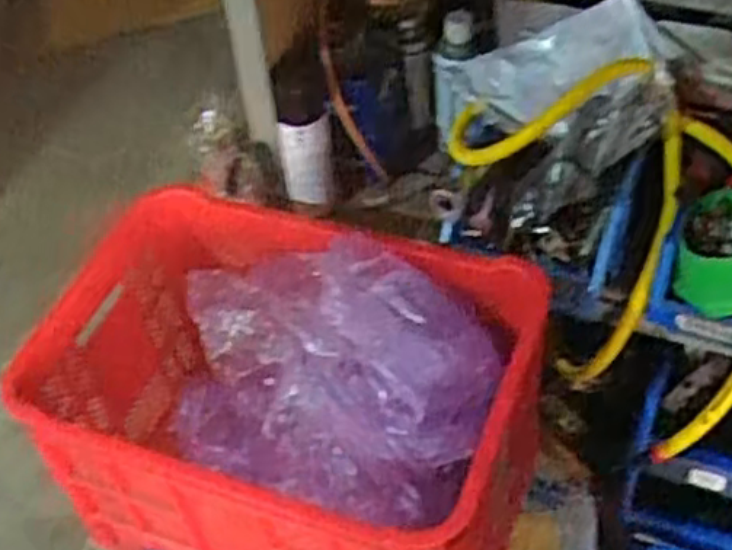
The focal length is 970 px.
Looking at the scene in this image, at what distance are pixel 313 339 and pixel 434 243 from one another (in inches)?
7.61

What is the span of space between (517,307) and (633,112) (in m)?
0.251

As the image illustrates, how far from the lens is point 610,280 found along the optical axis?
112.4cm

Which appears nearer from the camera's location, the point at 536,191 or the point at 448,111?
the point at 536,191

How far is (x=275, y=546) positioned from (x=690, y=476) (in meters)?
0.539

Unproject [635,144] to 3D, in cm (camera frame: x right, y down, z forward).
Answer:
(30.3, -14.7, 109.7)

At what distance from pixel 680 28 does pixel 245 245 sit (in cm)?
55.1

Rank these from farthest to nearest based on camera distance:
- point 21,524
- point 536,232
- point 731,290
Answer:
1. point 21,524
2. point 536,232
3. point 731,290

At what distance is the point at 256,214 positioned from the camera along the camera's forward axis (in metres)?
1.177

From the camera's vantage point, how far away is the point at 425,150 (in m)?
1.271

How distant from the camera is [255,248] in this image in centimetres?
117.2

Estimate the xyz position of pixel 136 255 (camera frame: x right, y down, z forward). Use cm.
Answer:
(-27.7, -2.4, 116.8)

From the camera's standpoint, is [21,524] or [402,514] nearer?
[402,514]

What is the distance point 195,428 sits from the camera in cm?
115.7

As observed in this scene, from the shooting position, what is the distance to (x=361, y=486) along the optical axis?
3.450ft

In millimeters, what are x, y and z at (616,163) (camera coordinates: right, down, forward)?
(284, -126, 1104)

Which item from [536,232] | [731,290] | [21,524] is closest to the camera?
[731,290]

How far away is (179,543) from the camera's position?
1.116 m

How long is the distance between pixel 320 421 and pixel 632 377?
1.879ft

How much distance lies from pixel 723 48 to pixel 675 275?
0.247 meters

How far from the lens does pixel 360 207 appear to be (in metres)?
1.303

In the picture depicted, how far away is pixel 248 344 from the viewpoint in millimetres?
1103

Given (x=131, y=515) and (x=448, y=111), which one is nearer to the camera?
(x=131, y=515)
